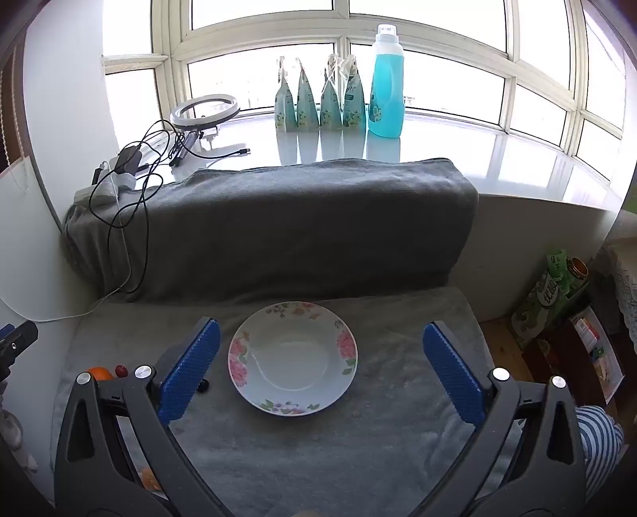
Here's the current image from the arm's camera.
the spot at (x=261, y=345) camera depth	0.35 meters
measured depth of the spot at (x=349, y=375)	0.29 meters
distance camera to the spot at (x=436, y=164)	0.38 meters
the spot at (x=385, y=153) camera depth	0.49 meters
